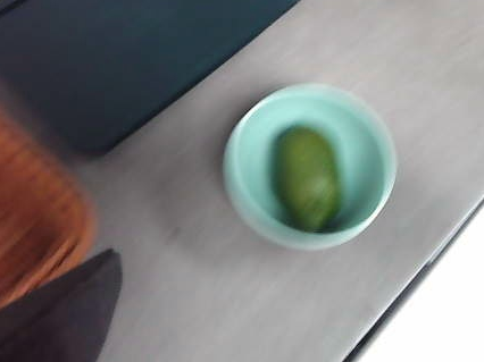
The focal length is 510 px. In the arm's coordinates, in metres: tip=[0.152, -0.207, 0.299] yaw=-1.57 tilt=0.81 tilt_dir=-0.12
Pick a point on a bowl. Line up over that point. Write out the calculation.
Bowl: at (244, 193)
Going straight down, the gripper lands at: (269, 342)
Offset right in the image ≈ -0.023 m
Offset up in the image ≈ 0.097 m
Image right, in the arm's axes = (cos(yaw), sin(yaw)) = (cos(-1.57), sin(-1.57)) = (0.001, -1.000)
Image up, in the arm's axes = (-sin(yaw), cos(yaw)) = (1.000, 0.001)
Move = offset right * image right + offset up * image up = -0.023 * (0.001, -1.000) + 0.097 * (1.000, 0.001) = (0.097, 0.023) m
Target = tip + move = (0.152, -0.207) + (0.097, 0.023) = (0.249, -0.184) m
Distance to move = sqrt(0.097^2 + 0.023^2) = 0.100 m
Lined up before moving (within 0.02 m)? 0.100 >= 0.02, so no
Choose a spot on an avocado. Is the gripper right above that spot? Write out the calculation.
Avocado: at (307, 177)
Going straight down, the gripper lands at: (269, 342)
Offset right in the image ≈ 0.022 m
Offset up in the image ≈ 0.110 m
Image right, in the arm's axes = (cos(yaw), sin(yaw)) = (cos(-1.57), sin(-1.57)) = (0.001, -1.000)
Image up, in the arm's axes = (-sin(yaw), cos(yaw)) = (1.000, 0.001)
Move = offset right * image right + offset up * image up = 0.022 * (0.001, -1.000) + 0.110 * (1.000, 0.001) = (0.110, -0.022) m
Target = tip + move = (0.152, -0.207) + (0.110, -0.022) = (0.262, -0.229) m
Distance to move = sqrt(0.110^2 + (-0.022)^2) = 0.112 m
Lined up (within 0.02 m)? 0.112 >= 0.02, so no
